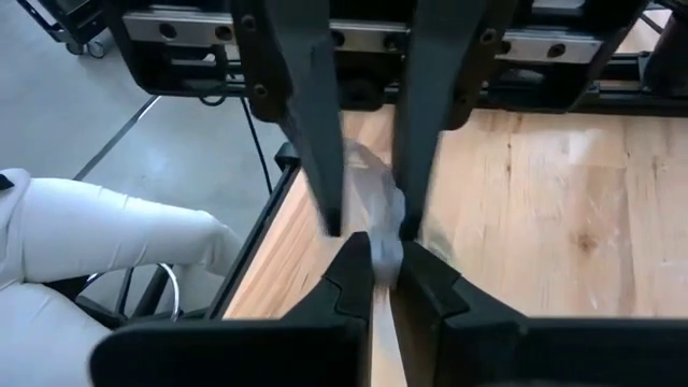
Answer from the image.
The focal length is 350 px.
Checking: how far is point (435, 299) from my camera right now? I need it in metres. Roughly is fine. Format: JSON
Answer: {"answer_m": 0.06}
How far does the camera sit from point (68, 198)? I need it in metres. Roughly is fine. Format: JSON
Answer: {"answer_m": 0.63}
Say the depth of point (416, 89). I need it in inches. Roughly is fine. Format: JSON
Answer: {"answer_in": 4}
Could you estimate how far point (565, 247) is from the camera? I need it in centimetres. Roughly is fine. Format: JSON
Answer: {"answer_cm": 28}
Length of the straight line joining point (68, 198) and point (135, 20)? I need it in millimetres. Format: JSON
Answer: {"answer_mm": 671}
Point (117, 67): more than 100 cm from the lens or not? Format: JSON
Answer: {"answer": true}
